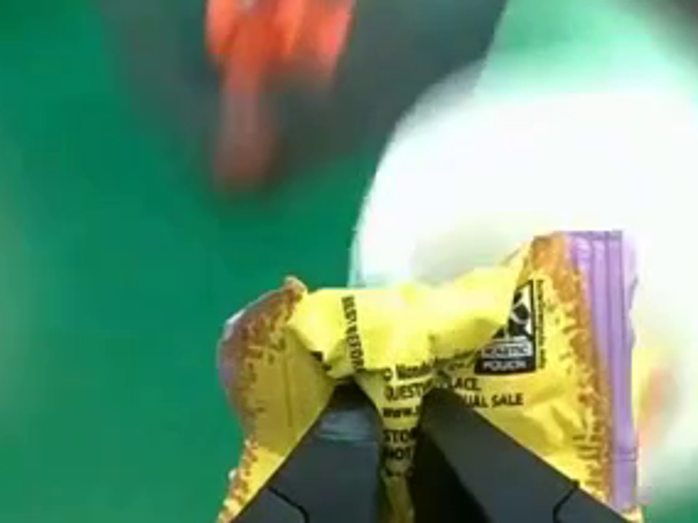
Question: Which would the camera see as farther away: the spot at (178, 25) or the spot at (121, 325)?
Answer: the spot at (178, 25)

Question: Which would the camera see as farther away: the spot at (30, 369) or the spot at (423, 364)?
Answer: the spot at (30, 369)

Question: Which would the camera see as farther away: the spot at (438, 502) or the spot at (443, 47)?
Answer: the spot at (443, 47)

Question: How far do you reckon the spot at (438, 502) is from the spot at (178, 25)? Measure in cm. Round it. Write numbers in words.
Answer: forty-three centimetres

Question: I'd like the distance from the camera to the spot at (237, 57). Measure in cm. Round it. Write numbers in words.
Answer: forty-three centimetres

